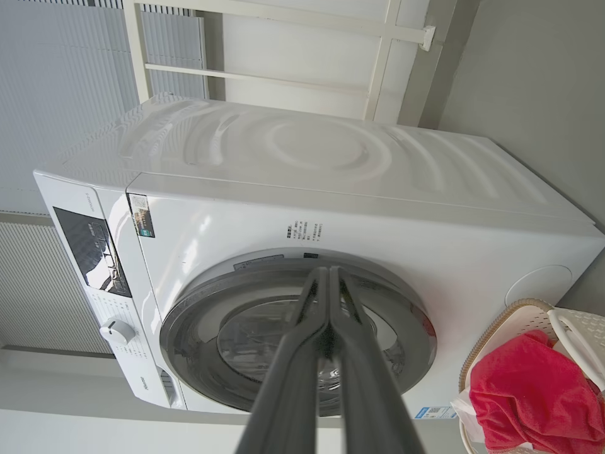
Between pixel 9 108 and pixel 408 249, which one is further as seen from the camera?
pixel 9 108

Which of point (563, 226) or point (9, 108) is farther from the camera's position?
point (9, 108)

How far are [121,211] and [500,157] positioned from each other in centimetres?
73.3

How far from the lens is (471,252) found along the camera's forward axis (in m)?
0.451

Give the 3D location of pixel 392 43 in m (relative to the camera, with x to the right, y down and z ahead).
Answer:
(0.346, -0.707, 1.223)

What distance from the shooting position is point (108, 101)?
1.352 m

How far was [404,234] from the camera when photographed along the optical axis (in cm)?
43.7

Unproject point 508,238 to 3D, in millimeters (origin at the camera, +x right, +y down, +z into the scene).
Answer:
(300, 17, 436)

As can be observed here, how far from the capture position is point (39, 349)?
2.090 meters

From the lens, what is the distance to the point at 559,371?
0.401m

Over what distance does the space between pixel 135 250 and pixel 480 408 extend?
587mm

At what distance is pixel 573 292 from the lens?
0.508 m

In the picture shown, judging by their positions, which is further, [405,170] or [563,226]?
[405,170]

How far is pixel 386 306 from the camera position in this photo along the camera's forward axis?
45.4 centimetres

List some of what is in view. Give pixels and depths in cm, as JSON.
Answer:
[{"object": "machine", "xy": [358, 221], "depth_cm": 42.8}, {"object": "white rack", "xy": [311, 20], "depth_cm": 114.6}]

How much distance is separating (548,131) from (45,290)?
7.898 feet

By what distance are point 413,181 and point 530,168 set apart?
34.7 cm

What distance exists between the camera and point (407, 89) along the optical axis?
1.306 metres
